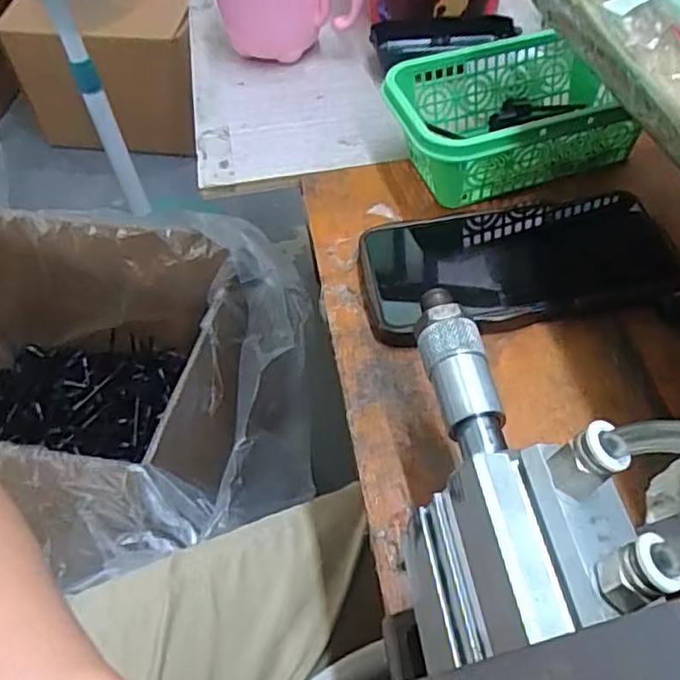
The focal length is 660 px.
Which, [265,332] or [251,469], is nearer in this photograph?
[251,469]

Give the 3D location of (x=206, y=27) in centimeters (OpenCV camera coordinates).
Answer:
(-11.1, -26.2, 54.5)

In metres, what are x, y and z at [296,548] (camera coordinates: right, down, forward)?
(-0.027, 0.137, 0.448)

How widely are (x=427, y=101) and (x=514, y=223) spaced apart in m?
0.10

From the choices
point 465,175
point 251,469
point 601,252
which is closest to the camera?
point 465,175

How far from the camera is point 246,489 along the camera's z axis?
0.55 metres

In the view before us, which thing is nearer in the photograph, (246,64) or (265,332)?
(246,64)

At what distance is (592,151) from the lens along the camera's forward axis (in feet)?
1.25

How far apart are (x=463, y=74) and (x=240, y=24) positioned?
0.648 ft

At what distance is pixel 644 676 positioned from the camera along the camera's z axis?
0.14 m

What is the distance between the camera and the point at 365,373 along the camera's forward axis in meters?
0.32

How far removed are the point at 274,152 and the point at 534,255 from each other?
18.8 centimetres

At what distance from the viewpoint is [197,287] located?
883 millimetres

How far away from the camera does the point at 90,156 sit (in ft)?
5.40

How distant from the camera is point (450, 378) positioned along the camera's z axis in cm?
23.3

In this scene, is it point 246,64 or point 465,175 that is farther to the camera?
point 246,64

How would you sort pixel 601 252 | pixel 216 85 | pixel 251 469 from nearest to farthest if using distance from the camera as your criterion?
pixel 601 252
pixel 216 85
pixel 251 469

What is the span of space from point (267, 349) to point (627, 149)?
381 millimetres

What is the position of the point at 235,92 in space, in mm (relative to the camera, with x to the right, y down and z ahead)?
(-77, -184, 485)

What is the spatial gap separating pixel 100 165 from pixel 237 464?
131.4 cm

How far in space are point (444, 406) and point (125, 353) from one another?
0.83 metres

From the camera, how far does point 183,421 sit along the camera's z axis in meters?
0.69

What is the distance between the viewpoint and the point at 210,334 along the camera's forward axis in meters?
0.69
